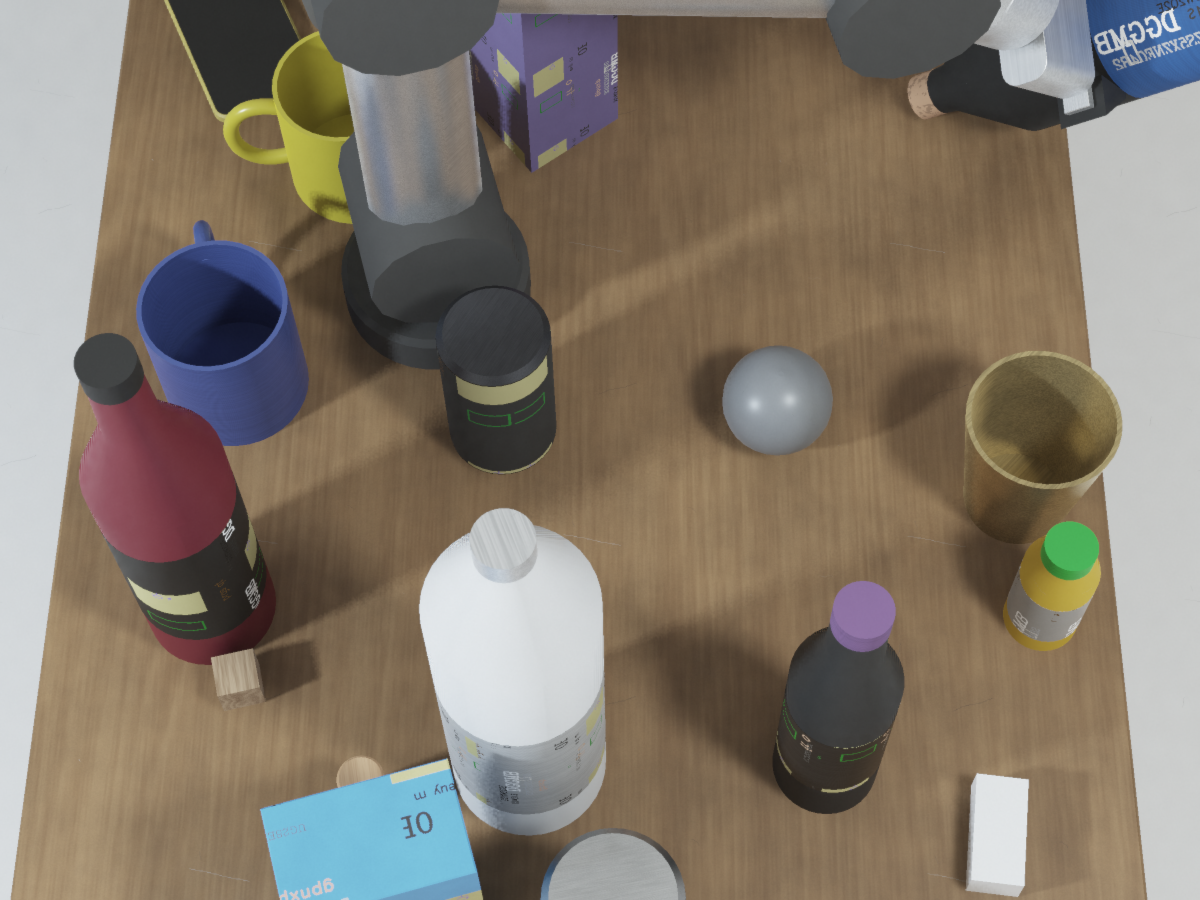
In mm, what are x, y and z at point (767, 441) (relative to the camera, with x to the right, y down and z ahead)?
(100, -5, 1299)

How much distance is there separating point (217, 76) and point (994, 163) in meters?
0.521

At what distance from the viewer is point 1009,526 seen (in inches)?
50.57

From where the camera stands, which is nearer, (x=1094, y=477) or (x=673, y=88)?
(x=1094, y=477)

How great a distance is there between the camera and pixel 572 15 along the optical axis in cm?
132.2

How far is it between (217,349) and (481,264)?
19.7 cm

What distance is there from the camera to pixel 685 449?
134.3 cm

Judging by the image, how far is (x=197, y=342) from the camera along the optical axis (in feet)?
4.513

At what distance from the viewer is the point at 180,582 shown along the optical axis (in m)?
1.173

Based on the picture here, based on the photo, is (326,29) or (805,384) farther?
(805,384)

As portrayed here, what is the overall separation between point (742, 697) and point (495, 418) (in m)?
0.217

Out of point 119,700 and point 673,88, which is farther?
point 673,88

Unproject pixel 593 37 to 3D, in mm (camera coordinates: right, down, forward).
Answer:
(-4, -257, 1357)

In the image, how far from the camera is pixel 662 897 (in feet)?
3.629

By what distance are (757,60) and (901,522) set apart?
1.157ft

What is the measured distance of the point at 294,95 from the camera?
4.586ft

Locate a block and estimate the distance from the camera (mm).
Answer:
[238, 679], 1252 mm

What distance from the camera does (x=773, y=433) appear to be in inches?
50.94
